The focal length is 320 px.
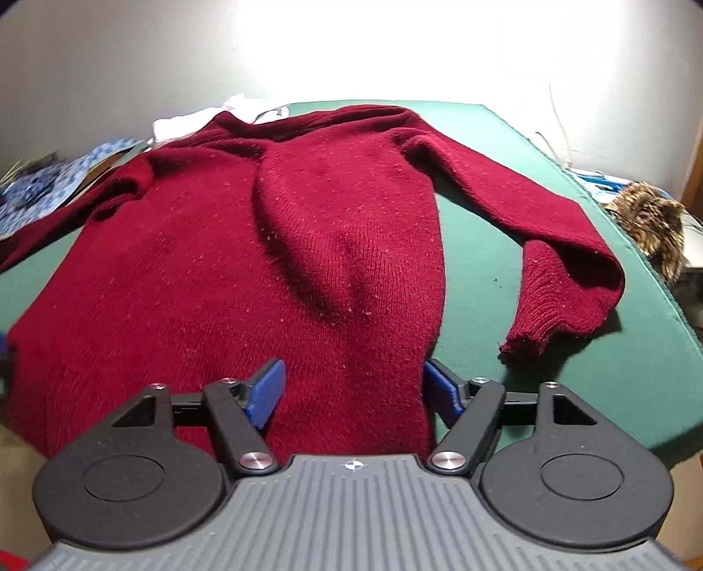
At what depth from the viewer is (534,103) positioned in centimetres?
61.5

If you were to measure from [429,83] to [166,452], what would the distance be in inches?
31.13

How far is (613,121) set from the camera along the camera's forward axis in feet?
1.940

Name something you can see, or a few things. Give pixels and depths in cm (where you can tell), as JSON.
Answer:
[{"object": "dark red knit sweater", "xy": [264, 264], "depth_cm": 21.3}, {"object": "blue flowered cloth", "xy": [53, 189]}, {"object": "green table", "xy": [571, 374], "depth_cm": 15.1}]

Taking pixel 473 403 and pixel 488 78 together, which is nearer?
pixel 473 403

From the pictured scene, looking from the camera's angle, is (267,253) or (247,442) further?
(267,253)

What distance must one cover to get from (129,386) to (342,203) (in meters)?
0.206

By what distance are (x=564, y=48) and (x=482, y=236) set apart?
71.7 cm

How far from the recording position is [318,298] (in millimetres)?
186

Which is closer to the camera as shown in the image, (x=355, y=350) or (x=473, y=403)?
(x=473, y=403)

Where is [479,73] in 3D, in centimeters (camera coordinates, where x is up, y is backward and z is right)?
(50.2, -59.0, 28.7)

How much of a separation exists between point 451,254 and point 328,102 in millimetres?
590

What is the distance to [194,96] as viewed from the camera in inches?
25.50

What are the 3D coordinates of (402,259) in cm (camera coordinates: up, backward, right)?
(2.1, -20.4, 3.1)

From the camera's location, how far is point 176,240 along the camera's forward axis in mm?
239

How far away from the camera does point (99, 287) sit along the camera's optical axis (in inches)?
7.86

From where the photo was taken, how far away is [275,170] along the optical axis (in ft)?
0.998

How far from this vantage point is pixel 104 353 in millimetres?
158
